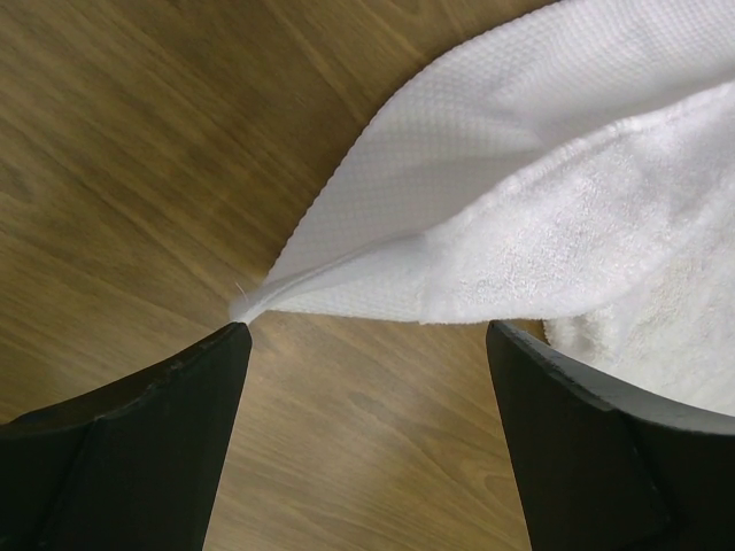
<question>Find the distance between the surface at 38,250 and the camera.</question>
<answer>Somewhere near 0.179 m.</answer>
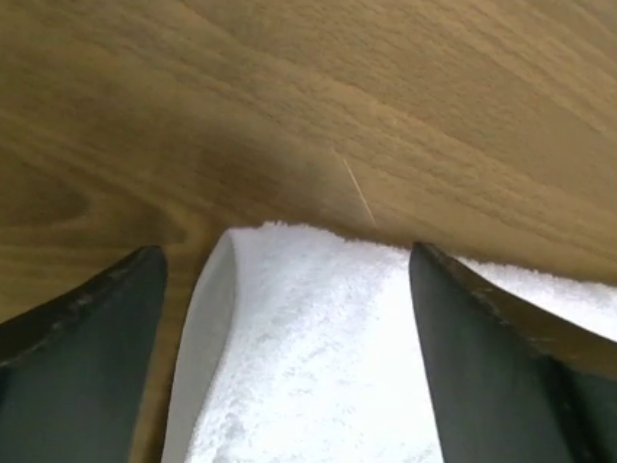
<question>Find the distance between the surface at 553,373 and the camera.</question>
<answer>Somewhere near 0.072 m.</answer>
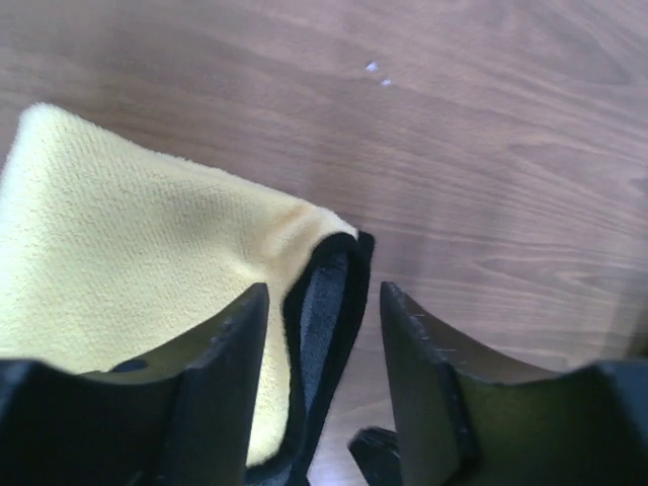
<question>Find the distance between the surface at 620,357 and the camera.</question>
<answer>Somewhere near 0.331 m.</answer>
